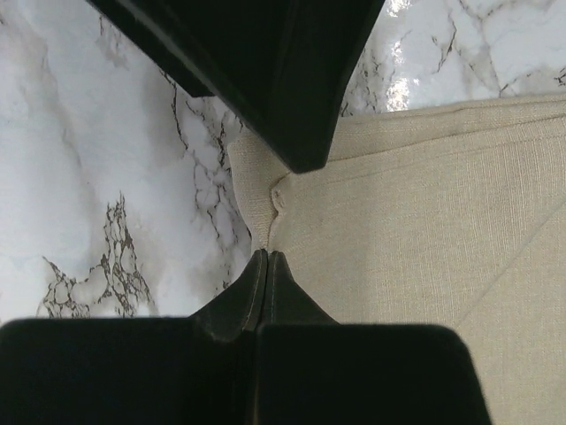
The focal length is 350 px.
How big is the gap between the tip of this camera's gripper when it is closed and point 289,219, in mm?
33

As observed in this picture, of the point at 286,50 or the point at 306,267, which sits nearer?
the point at 286,50

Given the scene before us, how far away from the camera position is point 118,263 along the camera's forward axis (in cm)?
19.8

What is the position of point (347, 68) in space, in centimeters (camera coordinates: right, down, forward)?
(1.7, -4.1, 9.5)

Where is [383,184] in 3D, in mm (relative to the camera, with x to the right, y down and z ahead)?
(54, -18, 190)

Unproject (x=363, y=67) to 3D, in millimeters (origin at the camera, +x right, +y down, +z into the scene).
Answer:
(44, -83, 193)

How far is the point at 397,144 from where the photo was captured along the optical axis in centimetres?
18.9

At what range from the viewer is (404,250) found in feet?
0.635

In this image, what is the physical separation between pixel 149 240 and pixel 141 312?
42 mm

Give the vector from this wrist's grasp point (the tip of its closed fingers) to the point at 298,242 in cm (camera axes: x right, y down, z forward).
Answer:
(1.3, -0.5, 3.9)

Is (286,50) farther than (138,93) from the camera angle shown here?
No

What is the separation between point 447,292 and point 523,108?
11.0cm

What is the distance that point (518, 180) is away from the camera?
19.0cm

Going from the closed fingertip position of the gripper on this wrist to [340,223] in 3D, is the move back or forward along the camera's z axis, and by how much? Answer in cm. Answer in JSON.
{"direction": "forward", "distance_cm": 4.2}

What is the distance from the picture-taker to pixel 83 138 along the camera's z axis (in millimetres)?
194

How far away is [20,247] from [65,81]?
98mm

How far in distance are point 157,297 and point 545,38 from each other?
26.5cm

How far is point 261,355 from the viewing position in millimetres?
31

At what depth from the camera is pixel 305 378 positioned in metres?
0.030

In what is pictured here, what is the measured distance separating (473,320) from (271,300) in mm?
159

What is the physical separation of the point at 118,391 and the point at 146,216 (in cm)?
18.1

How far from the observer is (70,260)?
198 millimetres

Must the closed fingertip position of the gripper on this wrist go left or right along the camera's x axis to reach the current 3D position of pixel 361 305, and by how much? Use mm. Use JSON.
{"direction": "right", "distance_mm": 49}

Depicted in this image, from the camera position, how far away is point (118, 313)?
0.657ft
